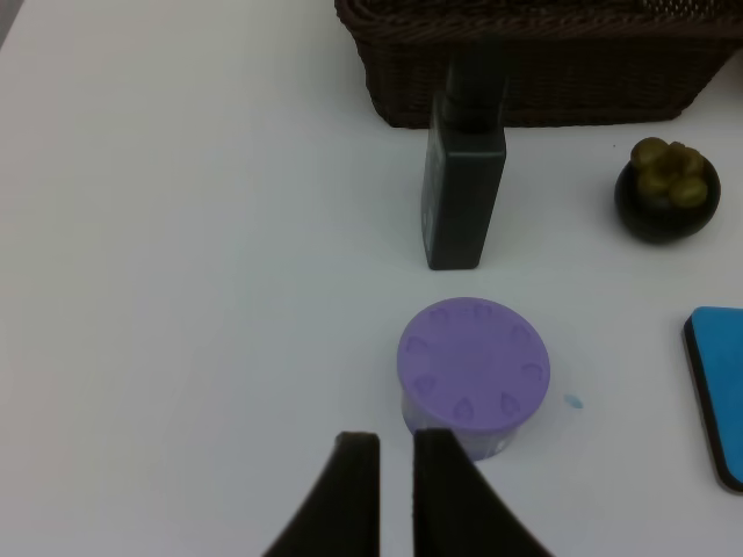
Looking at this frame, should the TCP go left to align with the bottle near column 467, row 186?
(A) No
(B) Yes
A
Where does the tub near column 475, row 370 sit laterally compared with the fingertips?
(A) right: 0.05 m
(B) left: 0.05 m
A
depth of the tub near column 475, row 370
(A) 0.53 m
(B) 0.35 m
B
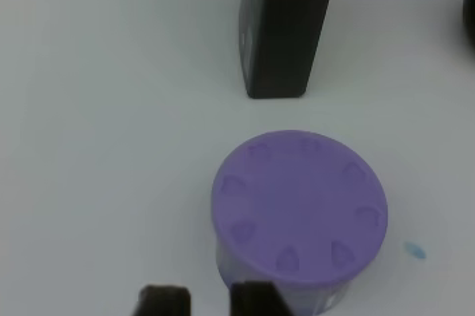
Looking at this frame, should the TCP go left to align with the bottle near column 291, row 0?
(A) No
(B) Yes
A
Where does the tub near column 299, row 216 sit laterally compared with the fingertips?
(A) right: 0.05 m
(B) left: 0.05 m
A
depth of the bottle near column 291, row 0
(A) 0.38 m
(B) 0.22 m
A
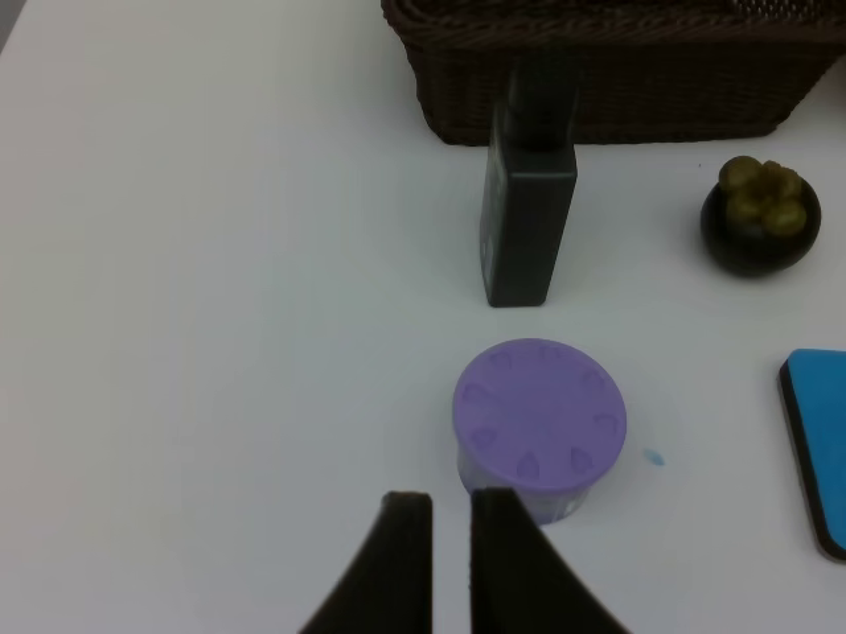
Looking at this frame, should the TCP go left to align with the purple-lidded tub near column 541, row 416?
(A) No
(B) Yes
A
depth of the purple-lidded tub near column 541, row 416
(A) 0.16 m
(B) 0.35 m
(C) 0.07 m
B
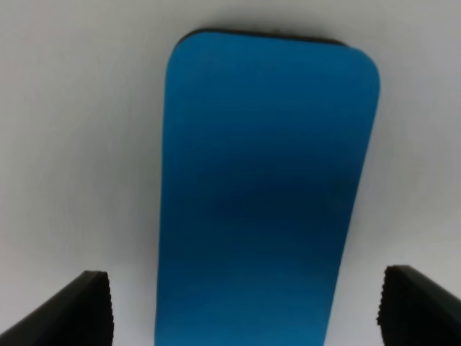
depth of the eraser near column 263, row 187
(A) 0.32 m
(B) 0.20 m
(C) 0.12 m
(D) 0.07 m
C
